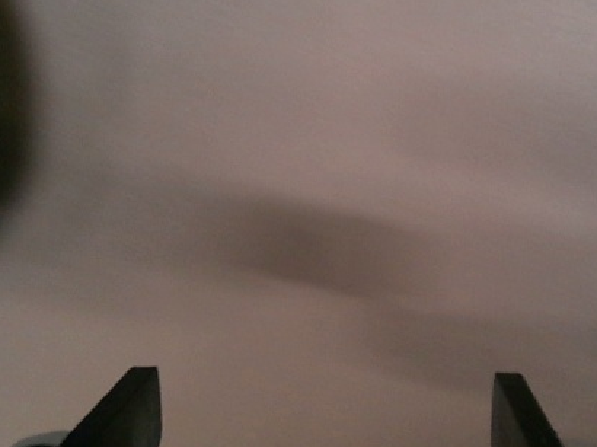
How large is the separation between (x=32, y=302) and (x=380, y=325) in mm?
147

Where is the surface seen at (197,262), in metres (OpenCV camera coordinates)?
(-0.040, 0.015, 0.233)

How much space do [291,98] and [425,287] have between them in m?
0.089

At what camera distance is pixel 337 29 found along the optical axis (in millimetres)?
190

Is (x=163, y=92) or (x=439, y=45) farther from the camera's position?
(x=163, y=92)

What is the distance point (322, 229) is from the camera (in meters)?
0.218

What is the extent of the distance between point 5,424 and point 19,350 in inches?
1.69

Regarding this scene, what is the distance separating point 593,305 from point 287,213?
0.405 ft

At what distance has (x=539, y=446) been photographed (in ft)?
0.372

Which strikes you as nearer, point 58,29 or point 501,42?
point 501,42

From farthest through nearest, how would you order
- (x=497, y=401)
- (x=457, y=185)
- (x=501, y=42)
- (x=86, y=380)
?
(x=86, y=380) → (x=457, y=185) → (x=501, y=42) → (x=497, y=401)

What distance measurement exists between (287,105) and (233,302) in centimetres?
8.4

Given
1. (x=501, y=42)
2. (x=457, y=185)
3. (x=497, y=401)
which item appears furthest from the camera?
(x=457, y=185)

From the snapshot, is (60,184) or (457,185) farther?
(60,184)

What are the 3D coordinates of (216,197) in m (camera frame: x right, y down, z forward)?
(-0.031, -0.010, 0.221)

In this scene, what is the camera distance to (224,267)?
23.1 centimetres

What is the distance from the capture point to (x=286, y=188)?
0.214 meters

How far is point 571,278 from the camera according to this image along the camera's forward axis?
0.679 ft

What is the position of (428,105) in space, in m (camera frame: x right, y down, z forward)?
(0.046, -0.042, 0.194)

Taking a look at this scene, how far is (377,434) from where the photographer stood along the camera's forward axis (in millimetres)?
248

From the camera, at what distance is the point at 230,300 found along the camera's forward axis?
236 millimetres

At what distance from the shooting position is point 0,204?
239mm
